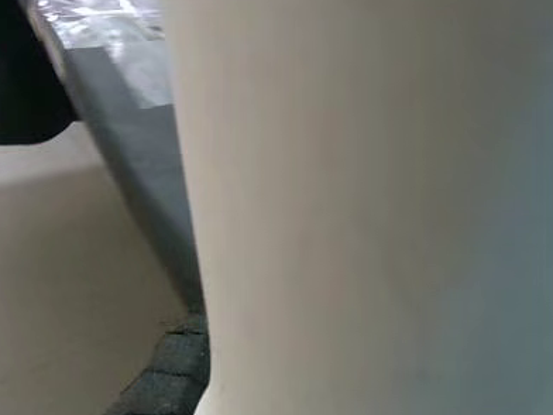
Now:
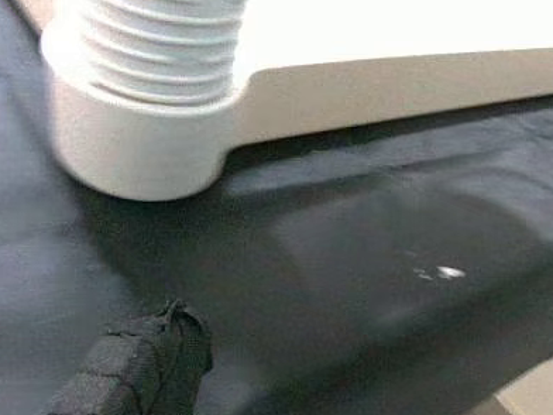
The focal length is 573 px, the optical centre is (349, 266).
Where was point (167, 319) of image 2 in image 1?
on the gripper
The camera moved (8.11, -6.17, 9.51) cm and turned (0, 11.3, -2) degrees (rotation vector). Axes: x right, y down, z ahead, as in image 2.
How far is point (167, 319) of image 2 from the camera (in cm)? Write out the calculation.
Same point in image 1: it moves with the camera, so can't triangulate
Depth by eye ≈ 8.9 cm
